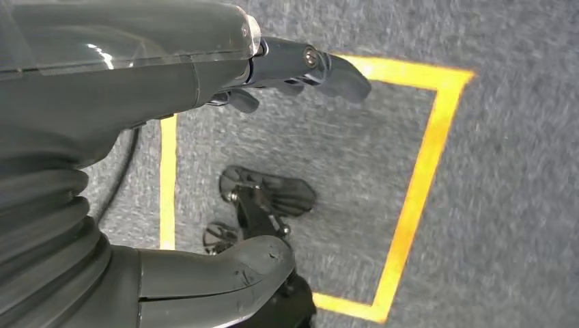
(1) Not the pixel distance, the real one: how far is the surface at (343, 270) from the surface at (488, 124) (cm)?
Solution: 20.6
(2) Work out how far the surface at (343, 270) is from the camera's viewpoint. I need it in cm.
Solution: 32.8
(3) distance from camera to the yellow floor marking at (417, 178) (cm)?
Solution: 28.1
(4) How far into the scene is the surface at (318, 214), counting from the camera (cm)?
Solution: 31.2
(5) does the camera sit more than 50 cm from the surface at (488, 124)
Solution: Nope.
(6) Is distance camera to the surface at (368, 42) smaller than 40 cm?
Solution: Yep.
